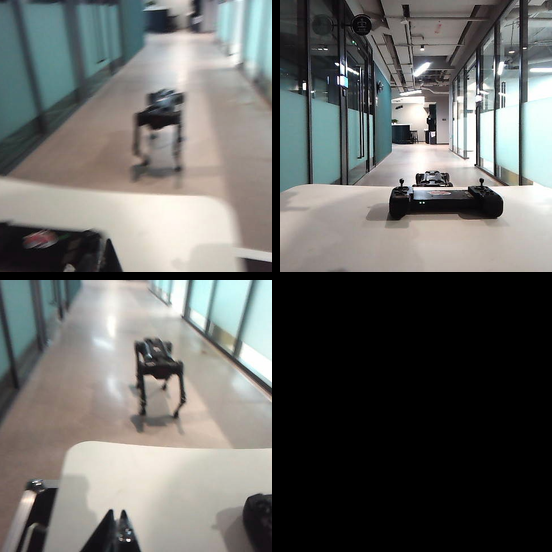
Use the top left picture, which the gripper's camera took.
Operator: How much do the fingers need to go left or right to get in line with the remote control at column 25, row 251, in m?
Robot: left 0.158 m
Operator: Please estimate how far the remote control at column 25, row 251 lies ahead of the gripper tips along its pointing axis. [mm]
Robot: 202 mm
